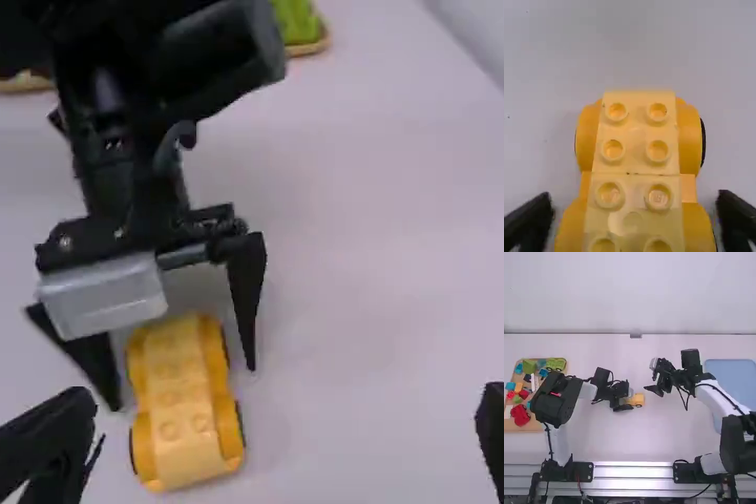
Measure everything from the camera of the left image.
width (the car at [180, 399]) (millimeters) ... 52
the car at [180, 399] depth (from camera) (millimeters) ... 218
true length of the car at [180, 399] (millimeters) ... 89
